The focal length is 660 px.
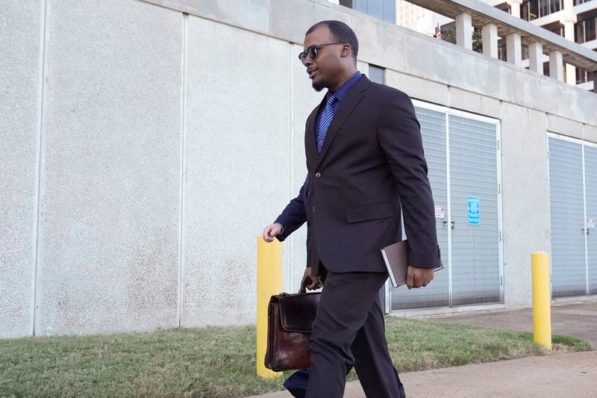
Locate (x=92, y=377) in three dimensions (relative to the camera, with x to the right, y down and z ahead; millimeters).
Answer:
(-1295, 1123, 4137)

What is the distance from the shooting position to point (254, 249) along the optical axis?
7895 millimetres

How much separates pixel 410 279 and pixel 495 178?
898 cm

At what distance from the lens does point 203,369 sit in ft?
14.7

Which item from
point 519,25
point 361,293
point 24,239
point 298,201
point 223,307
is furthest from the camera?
point 519,25

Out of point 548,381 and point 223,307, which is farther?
point 223,307

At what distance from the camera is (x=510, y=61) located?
1227 cm

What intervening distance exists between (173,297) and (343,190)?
4826 millimetres

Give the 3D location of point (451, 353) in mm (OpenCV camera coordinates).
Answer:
(1282, 1292, 5492)

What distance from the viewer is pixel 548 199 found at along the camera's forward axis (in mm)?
12039

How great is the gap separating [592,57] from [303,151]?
8.76 m

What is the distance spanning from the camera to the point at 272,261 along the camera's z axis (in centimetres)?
450

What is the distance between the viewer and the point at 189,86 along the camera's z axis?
293 inches

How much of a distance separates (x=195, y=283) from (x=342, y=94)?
4867mm

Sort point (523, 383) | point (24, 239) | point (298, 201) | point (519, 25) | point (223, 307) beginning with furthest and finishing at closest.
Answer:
point (519, 25)
point (223, 307)
point (24, 239)
point (523, 383)
point (298, 201)

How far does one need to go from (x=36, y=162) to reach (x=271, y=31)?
3.41 meters

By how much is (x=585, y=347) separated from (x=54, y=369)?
16.1ft

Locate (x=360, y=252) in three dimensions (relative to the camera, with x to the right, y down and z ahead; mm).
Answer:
(245, 214, 2619)

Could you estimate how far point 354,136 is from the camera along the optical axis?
270cm

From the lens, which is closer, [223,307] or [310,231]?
[310,231]

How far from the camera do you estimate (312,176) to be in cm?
287

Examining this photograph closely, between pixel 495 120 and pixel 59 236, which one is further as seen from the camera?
pixel 495 120

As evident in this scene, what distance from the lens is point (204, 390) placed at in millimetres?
3992
